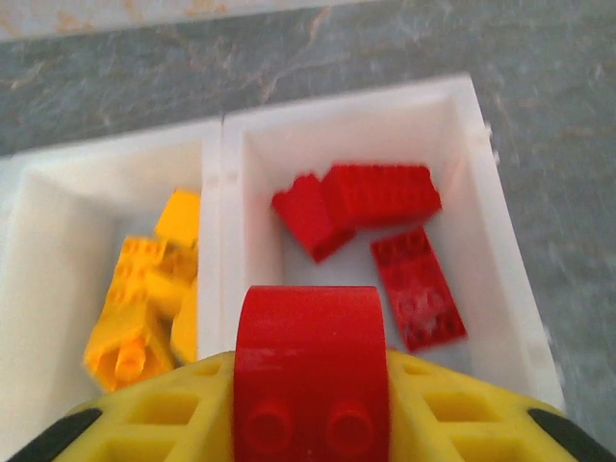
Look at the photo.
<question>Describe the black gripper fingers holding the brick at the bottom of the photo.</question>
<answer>The gripper fingers are mostly yellow rather than black, with dark parts at their outer ends.</answer>
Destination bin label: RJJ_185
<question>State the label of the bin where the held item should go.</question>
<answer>The held item should go in the bin labelled RJJ_185.</answer>
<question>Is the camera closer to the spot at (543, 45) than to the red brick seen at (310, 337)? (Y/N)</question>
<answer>N.</answer>
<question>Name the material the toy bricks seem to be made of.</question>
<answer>Hard, shiny plastic.</answer>
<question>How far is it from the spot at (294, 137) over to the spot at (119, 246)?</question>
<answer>15.5 centimeters</answer>
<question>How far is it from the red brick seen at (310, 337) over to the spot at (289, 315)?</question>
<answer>It comes to 0.7 centimeters.</answer>
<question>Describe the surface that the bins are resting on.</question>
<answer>The bins rest on a grey, mottled surface that looks like stone.</answer>
